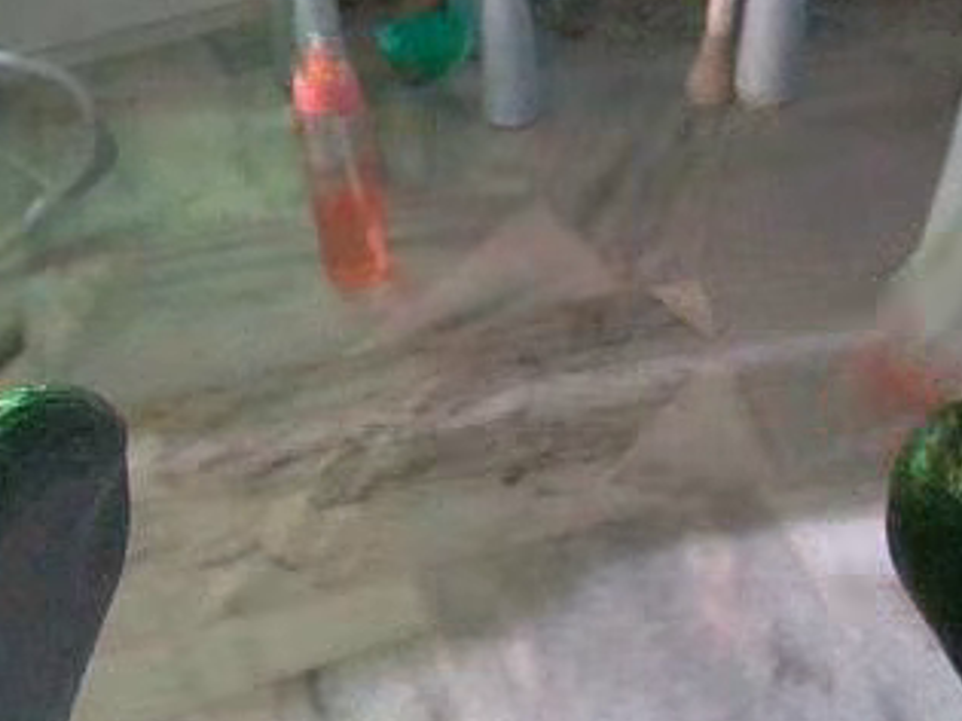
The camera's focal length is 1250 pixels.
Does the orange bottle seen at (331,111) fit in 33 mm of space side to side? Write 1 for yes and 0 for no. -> 0
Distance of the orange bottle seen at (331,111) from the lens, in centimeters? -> 123.3 cm
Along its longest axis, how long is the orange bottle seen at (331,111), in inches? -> 10.8 in
